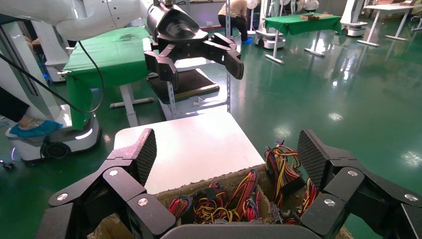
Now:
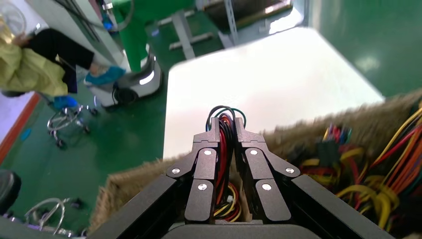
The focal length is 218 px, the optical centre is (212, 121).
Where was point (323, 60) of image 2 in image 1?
[234, 137]
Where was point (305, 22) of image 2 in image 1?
[227, 102]
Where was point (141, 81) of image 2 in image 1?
[77, 137]
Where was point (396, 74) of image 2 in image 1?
[290, 146]
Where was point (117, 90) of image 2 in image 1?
[47, 145]
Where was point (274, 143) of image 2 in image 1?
[189, 189]
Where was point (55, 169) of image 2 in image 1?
out of view
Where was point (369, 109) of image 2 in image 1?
[233, 173]
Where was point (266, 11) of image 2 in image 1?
[199, 90]
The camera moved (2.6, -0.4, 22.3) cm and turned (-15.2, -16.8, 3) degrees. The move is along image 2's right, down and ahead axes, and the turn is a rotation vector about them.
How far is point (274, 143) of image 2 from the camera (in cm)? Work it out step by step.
In image 1: (189, 189)
Lens distortion: small
Corrected for the turn = (189, 189) rotated by (15.2, 16.8, -3) degrees = (255, 129)
Parallax in x = 255 - 274 = -19 px
Pixels from centre = 255 - 212 = 43 px
Depth = (focal length * move right - pixels from centre * move ahead) / parallax = (218 * 2.6 - 43 * 22.3) / (-19) = (566.8 - 958.9) / (-19) = -392.1 / (-19) = 20.6 cm
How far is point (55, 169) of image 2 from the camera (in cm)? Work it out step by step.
In image 1: out of view, so can't triangulate
Depth ≈ 176.7 cm
